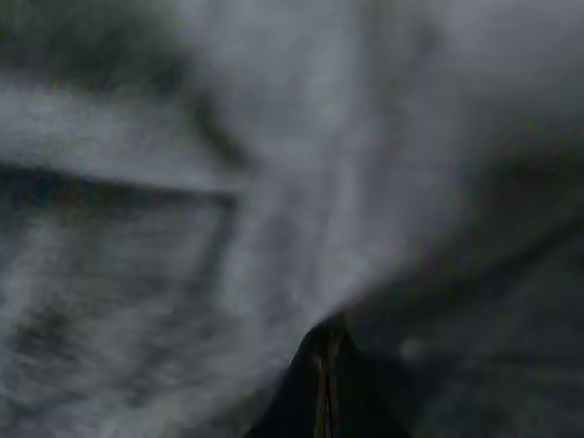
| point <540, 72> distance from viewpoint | 3.4 inches |
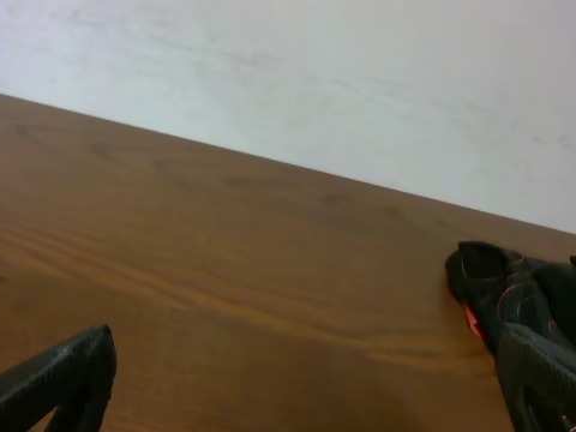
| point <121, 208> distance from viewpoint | 17.2 inches |
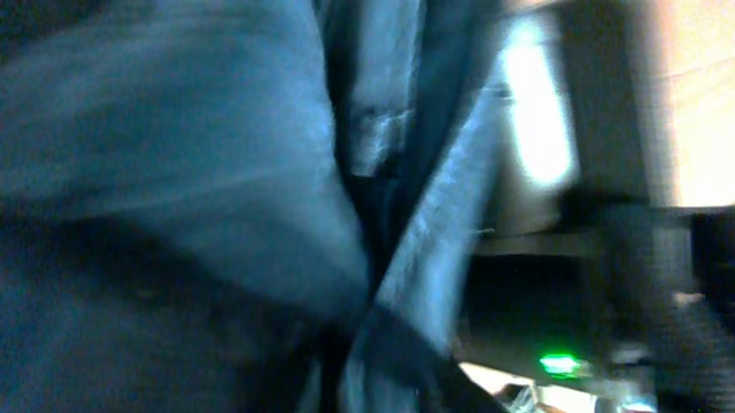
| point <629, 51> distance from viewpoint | 2.8 inches |
